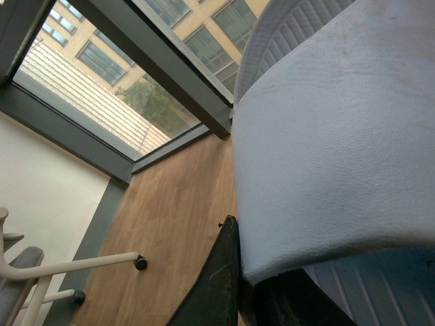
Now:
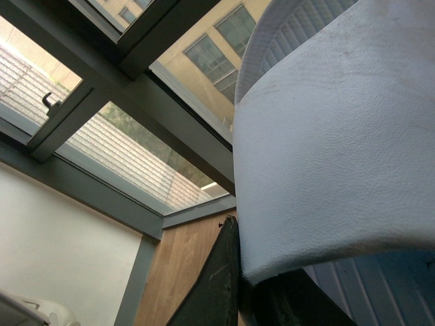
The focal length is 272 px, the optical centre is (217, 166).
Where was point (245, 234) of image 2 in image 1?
on the gripper
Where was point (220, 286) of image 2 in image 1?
on the gripper
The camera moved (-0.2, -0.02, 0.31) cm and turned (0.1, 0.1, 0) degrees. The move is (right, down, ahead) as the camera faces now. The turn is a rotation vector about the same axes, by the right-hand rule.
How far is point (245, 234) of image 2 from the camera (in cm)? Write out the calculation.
In image 1: it moves with the camera, so can't triangulate
Estimated depth: about 8.1 cm
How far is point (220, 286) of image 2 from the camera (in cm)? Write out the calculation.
In image 1: it moves with the camera, so can't triangulate
Estimated depth: about 6.4 cm
